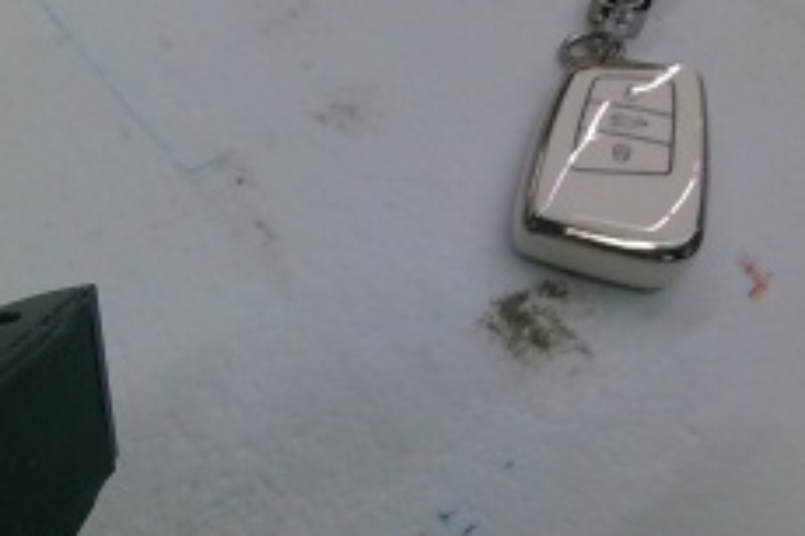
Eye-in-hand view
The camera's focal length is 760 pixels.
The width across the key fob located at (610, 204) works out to 40 mm.
